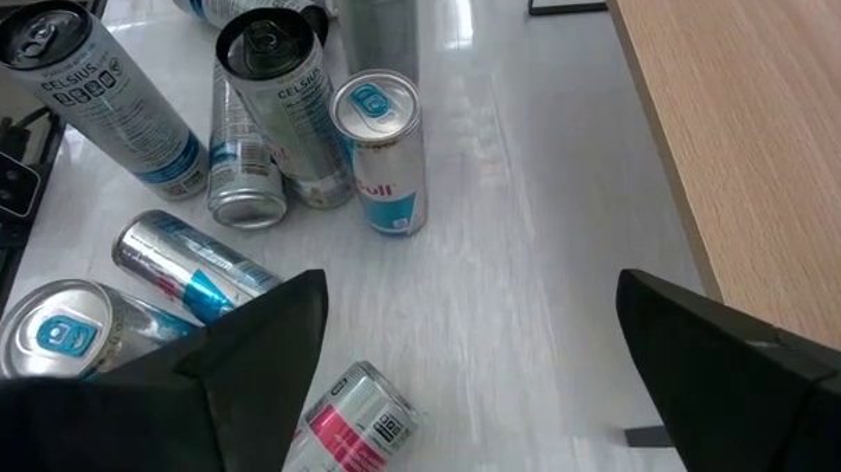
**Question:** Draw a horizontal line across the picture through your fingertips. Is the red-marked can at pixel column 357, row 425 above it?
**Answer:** No

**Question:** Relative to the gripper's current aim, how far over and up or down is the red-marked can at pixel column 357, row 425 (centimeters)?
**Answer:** Left by 5.2 cm; down by 14.1 cm

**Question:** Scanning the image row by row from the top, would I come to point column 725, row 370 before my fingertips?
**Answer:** No

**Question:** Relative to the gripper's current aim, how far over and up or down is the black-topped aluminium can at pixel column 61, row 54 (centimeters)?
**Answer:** Left by 21.6 cm; up by 5.5 cm

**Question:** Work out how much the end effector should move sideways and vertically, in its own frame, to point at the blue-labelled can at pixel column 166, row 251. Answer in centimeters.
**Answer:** Left by 19.5 cm; down by 7.4 cm

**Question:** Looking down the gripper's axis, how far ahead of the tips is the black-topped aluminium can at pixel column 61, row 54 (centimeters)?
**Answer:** Approximately 16.8 cm

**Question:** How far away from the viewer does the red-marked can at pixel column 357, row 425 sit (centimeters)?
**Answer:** Approximately 25.2 cm

